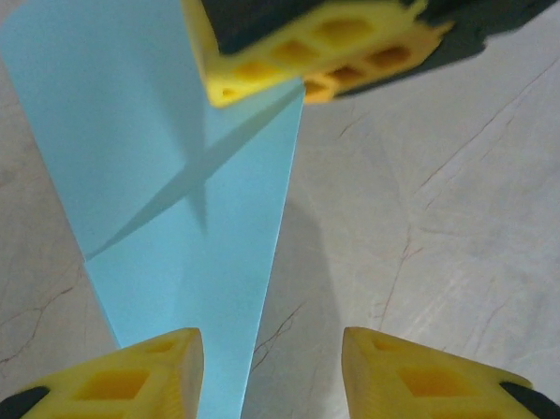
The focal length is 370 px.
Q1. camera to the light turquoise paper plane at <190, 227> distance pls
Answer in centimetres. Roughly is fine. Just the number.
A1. 13

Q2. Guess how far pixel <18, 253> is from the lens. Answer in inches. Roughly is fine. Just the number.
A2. 5

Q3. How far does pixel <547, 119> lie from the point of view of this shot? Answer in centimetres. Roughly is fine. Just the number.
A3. 17

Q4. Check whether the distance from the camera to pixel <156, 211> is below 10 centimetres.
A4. No.

